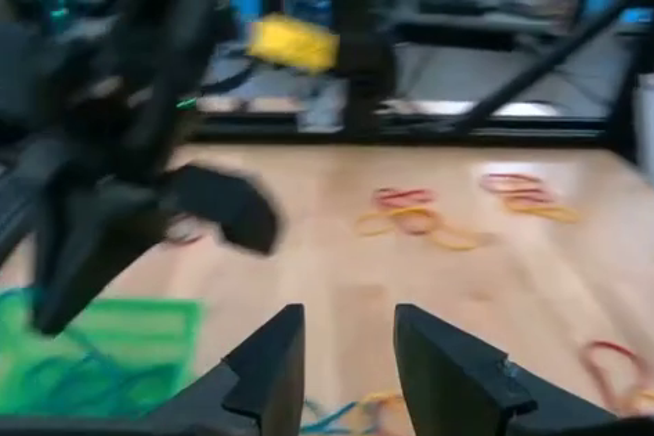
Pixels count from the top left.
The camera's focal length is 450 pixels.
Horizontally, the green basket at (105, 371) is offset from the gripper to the left.
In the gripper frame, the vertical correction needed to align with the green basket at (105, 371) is 13 cm down.
